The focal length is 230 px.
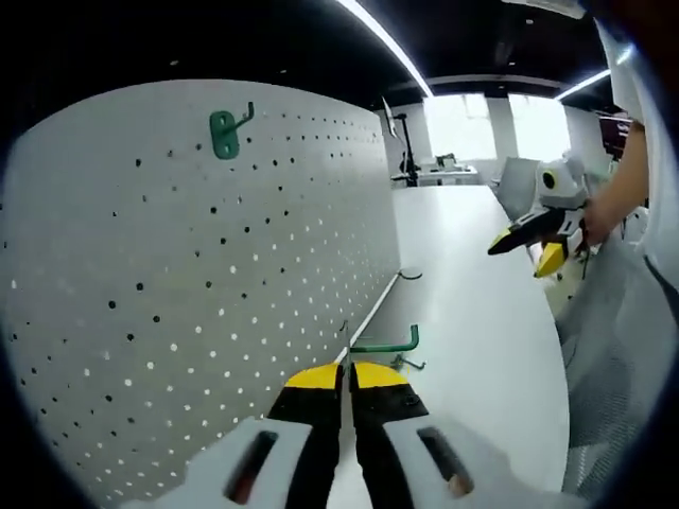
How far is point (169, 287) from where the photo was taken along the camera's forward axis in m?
0.12

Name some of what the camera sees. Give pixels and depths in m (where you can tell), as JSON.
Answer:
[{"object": "pegboard", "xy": [159, 286], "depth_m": 0.115}, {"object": "white table", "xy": [477, 318], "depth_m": 0.331}, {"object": "green hook", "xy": [386, 348]}]

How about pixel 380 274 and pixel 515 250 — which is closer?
pixel 380 274

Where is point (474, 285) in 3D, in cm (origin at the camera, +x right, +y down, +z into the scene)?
(28.2, 5.7, 41.6)

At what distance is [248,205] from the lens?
17.9cm

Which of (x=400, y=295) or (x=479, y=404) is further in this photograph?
(x=400, y=295)

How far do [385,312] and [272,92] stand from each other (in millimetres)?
392

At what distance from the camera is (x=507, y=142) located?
3.72 meters

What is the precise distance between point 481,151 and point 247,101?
18.810ft

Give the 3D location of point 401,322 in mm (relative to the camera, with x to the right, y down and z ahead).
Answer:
(104, 112, 375)

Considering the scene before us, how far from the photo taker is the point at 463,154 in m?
4.33

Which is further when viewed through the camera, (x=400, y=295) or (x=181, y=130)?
(x=400, y=295)

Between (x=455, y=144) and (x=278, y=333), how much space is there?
5.66 meters

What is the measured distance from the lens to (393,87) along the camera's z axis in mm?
3800

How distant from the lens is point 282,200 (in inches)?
8.36

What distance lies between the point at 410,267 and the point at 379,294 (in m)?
0.16

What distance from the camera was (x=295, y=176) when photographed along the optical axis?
22.5 cm

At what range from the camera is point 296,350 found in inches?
9.45
